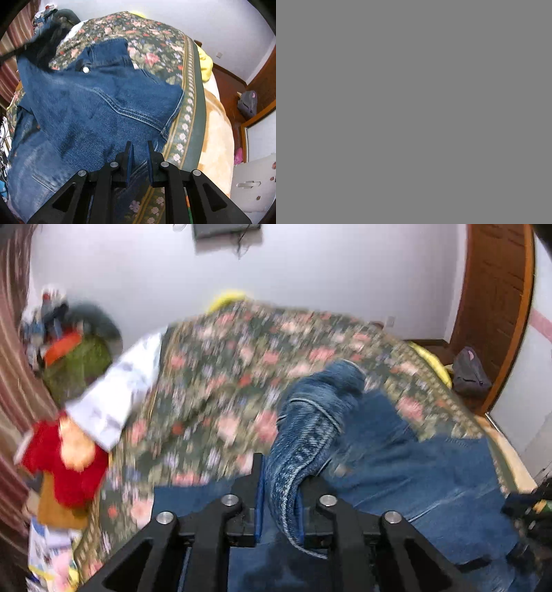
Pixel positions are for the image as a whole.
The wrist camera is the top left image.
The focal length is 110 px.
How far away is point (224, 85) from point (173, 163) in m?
1.56

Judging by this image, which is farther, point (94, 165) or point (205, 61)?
point (205, 61)

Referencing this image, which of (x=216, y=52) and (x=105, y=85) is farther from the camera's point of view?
(x=216, y=52)

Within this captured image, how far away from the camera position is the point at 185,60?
0.29 meters

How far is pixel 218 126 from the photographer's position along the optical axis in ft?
0.59

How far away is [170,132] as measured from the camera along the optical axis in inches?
6.99

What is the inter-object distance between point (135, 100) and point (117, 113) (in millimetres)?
36

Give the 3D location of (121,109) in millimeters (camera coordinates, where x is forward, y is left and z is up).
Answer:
(160, 26, 11)

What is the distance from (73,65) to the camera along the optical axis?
0.27 meters

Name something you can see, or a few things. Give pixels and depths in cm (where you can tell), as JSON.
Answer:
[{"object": "grey backpack", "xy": [247, 103]}, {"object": "floral bedspread", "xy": [155, 43], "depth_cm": 30.6}]

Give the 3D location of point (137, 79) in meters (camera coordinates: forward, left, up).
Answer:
(0.203, 0.003, 0.075)

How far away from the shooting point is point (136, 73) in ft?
0.70

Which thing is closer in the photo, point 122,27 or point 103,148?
point 103,148

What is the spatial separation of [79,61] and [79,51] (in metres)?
0.12

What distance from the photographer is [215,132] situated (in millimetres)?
170

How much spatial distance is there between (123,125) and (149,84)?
93 mm

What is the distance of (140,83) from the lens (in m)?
0.19

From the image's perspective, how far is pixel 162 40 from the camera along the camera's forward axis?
1.090 feet
